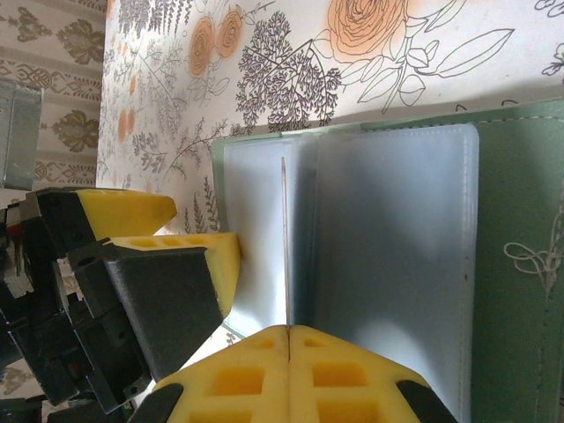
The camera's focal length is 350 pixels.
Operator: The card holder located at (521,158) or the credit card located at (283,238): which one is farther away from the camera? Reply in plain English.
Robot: Of the two, the card holder located at (521,158) and the credit card located at (283,238), the farther is the credit card.
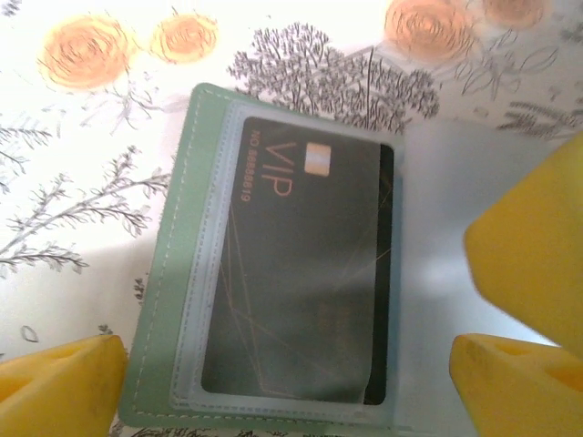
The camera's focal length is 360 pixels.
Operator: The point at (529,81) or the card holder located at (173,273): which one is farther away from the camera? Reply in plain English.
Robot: Of the two, the point at (529,81) and the card holder located at (173,273), the farther is the point at (529,81).
